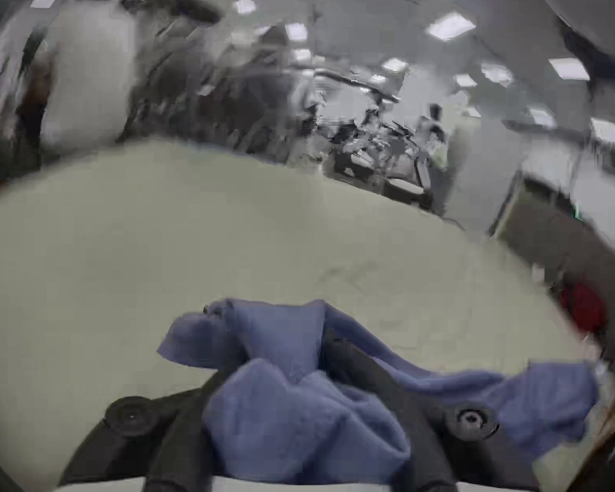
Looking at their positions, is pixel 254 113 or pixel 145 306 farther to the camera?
pixel 254 113

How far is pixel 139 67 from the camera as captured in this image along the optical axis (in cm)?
79.7

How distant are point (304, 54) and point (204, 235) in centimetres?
811.3

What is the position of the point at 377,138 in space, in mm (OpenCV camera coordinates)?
(1176, -1778, 3402)

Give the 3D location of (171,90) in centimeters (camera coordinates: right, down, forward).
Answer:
(-84.3, -94.9, 101.1)

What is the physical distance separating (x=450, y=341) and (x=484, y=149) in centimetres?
339.9

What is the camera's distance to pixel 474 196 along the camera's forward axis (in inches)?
105.58

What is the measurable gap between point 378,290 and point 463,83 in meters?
7.756

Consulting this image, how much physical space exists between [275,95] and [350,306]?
1.103 meters

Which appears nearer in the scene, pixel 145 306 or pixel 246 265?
pixel 145 306

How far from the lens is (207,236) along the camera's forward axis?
371 millimetres

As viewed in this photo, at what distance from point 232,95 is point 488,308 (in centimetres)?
136.2

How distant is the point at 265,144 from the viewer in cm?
125.2

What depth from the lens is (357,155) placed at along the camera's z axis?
142.07 inches

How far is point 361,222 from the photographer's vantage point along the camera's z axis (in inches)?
24.45

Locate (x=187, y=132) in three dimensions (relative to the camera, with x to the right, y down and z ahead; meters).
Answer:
(-0.831, -0.780, 1.295)

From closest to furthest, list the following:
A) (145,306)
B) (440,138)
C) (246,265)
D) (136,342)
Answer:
1. (136,342)
2. (145,306)
3. (246,265)
4. (440,138)

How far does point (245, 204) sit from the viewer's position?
522 millimetres

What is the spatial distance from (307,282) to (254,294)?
8.6 centimetres

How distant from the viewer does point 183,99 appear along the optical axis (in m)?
1.103

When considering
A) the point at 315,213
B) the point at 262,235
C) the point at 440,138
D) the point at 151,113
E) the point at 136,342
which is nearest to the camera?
the point at 136,342

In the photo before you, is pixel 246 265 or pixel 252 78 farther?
pixel 252 78

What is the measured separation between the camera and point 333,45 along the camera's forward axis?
5312mm
